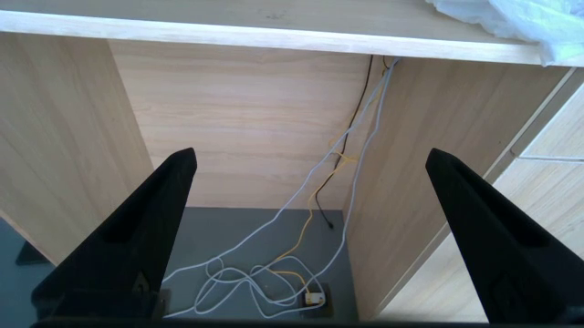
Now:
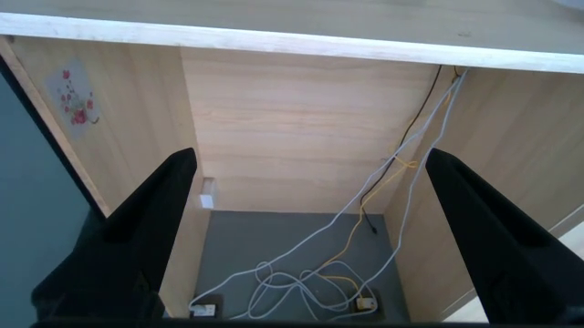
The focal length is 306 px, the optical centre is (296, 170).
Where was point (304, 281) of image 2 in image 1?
[253, 277]
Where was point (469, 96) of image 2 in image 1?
[398, 88]
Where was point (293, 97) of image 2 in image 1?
[229, 91]
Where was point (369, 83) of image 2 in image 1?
[302, 76]
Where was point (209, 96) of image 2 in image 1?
[146, 90]
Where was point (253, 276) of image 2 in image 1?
[202, 271]
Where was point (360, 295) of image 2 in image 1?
[307, 290]
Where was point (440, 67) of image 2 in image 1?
[371, 60]
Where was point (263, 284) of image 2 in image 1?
[212, 279]
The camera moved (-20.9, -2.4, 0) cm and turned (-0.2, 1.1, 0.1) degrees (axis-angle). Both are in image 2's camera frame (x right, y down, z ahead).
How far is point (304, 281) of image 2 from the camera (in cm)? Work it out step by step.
In image 1: (253, 277)
Lens distortion: small
Without the rotation = (253, 277) rotated by (0.2, -1.1, -0.1) degrees = (247, 276)
Parallax in x = 247 - 304 = -57 px
Pixels from centre = 247 - 296 = -49 px
Depth = (focal length × move right - pixels from centre × move ahead) / parallax = (306 × (-20.9) - (-49) × 0) / (-57) = (-6395.4 - 0) / (-57) = -6395.4 / (-57) = 112.2 cm
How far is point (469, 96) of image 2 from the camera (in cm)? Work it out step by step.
In image 1: (398, 88)
Lens distortion: small
Without the rotation = (398, 88) rotated by (0.2, -1.1, -0.1) degrees = (391, 87)
Parallax in x = 391 - 469 = -78 px
Pixels from centre = 391 - 296 = 95 px
Depth = (focal length × move right - pixels from centre × move ahead) / parallax = (306 × (-20.9) - 95 × 0) / (-78) = (-6395.4 - 0) / (-78) = -6395.4 / (-78) = 82.0 cm
